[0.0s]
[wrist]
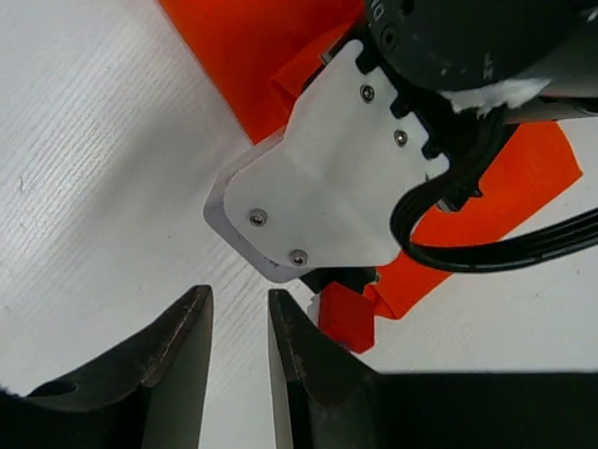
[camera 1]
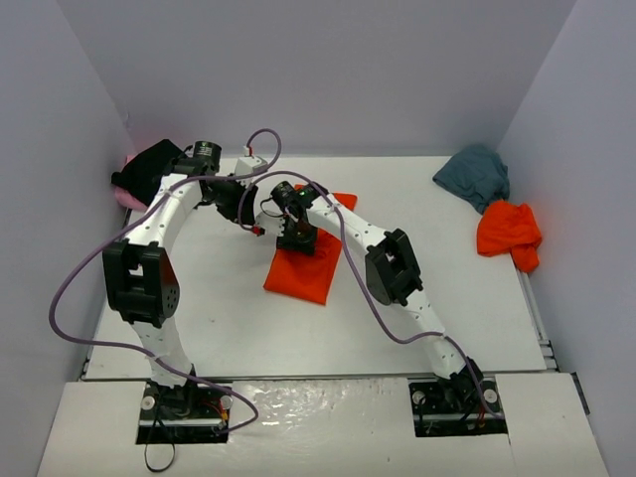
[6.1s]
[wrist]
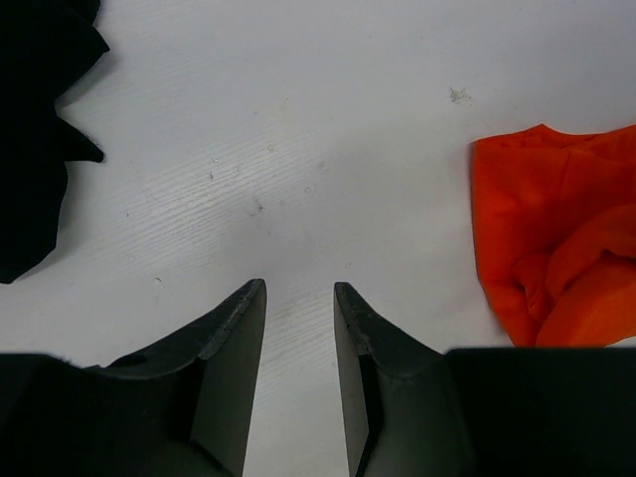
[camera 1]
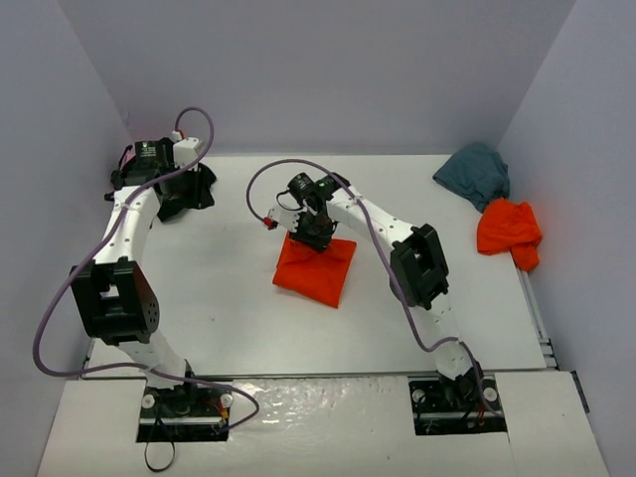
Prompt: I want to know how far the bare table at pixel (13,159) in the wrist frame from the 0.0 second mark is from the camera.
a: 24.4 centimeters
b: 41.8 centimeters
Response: a

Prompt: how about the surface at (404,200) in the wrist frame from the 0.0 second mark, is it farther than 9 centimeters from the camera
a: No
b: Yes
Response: b

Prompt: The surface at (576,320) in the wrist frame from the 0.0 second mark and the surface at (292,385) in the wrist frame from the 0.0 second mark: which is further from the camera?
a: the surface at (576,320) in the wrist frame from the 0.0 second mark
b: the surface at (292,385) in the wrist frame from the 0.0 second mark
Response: a

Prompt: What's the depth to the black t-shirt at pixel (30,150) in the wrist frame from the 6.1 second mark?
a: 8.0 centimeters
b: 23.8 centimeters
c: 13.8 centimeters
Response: b

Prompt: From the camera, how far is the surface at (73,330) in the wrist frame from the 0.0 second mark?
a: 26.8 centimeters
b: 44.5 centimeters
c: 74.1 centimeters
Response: a

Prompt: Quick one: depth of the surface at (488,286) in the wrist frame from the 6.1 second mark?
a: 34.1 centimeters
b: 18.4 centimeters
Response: a

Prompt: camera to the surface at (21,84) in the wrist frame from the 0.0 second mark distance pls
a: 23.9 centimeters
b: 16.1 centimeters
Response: a

